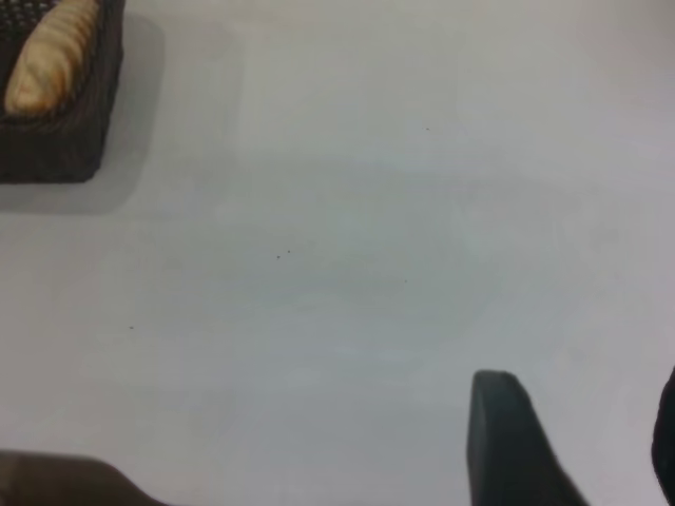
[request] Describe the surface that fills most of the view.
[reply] It is a plain, pale whitish-grey surface with a few small dark specks.
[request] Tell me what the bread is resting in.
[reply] The bread is in a dark woven basket.
[request] Quick one: depth of the bread at (51, 55)?
[reply] 38.4 centimeters
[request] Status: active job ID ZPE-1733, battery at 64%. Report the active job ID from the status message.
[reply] ZPE-1733
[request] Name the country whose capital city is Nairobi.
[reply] Nairobi is the capital of Kenya.
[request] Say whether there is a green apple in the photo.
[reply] No, there is no green apple in the photo.
[request] Compared with the basket at (53, 148), is the spot at (84, 202) farther from the camera? Answer yes or no.
[reply] yes
